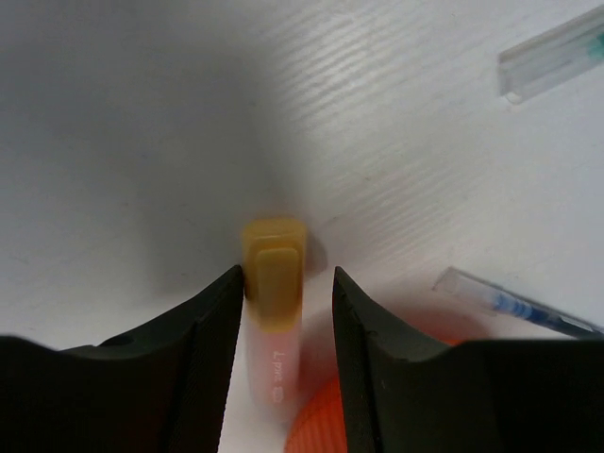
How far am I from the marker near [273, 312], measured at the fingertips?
1.7 cm
